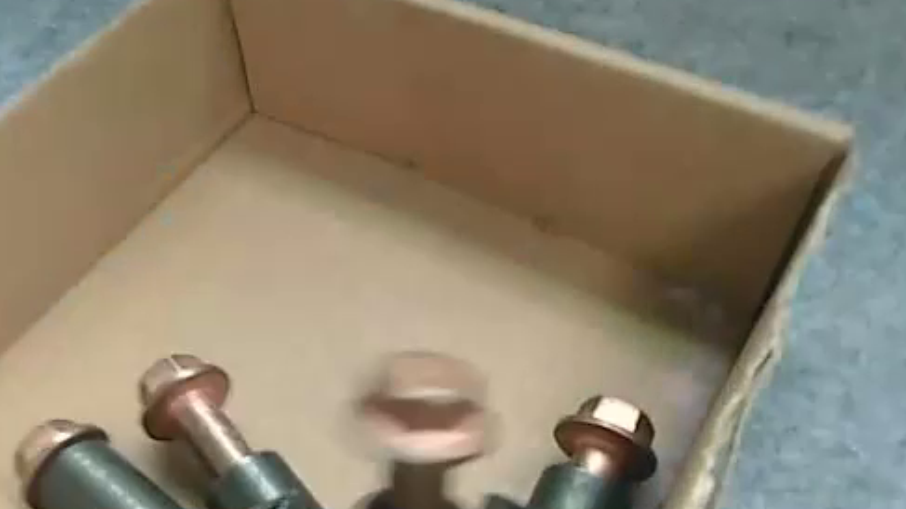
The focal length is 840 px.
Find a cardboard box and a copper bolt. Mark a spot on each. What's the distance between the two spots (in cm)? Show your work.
Cardboard box: at (309, 168), depth ≈ 23.0 cm
Copper bolt: at (185, 391), depth ≈ 17.2 cm
Gap across the image ≈ 6.2 cm
Depth gap = 23.0 - 17.2 = 5.8 cm
Straight-line distance = sqrt(gap across the image^2 + depth gap^2) = sqrt(6.2^2 + 5.8^2) = 8.5 cm
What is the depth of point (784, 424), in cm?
17.9
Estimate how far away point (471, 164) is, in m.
0.209
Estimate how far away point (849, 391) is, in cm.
18.2
